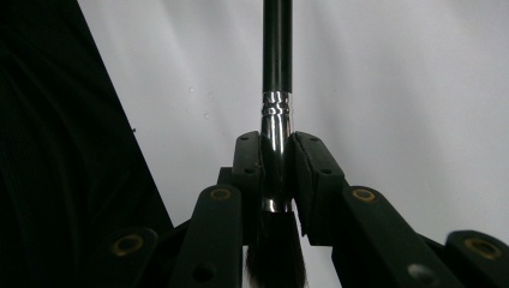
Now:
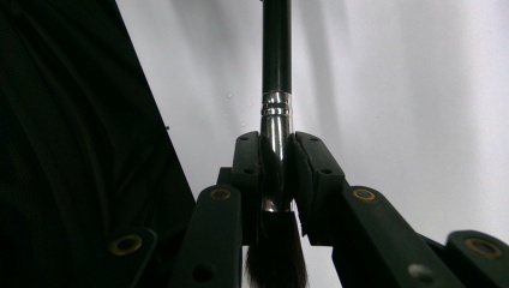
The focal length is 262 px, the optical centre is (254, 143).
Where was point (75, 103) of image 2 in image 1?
[51, 130]
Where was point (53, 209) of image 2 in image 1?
[17, 242]
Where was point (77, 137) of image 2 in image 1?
[50, 162]
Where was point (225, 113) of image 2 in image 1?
[189, 110]
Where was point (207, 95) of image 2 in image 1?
[171, 94]
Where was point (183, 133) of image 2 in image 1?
[150, 136]
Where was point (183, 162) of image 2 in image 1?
[151, 166]
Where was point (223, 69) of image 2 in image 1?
[185, 68]
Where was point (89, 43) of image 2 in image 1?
[70, 78]
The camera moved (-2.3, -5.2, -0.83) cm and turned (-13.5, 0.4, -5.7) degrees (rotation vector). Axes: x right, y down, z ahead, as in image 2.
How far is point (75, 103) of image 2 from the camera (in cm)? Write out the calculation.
Same point in image 1: (51, 130)
Lens distortion: small
Without the rotation = (51, 130) rotated by (13.5, -0.4, 5.7) degrees = (43, 44)
Disparity in y = 44 - 103 = -59 px
Pixels from centre = 44 - 143 = -99 px
Depth = (focal length × move down - pixels from centre × move ahead) / disparity = (262 × (-5.2) - (-99) × (-0.83)) / (-59) = (-1362.4 - 82.17) / (-59) = -1444.57 / (-59) = 24.5 cm
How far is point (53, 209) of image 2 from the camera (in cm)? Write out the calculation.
Same point in image 1: (17, 242)
Lens distortion: small
Without the rotation = (17, 242) rotated by (13.5, -0.4, 5.7) degrees = (20, 154)
Disparity in y = 154 - 209 = -55 px
Pixels from centre = 154 - 143 = 11 px
Depth = (focal length × move down - pixels from centre × move ahead) / disparity = (262 × (-5.2) - 11 × (-0.83)) / (-55) = (-1362.4 - (-9.13)) / (-55) = -1353.27 / (-55) = 24.6 cm
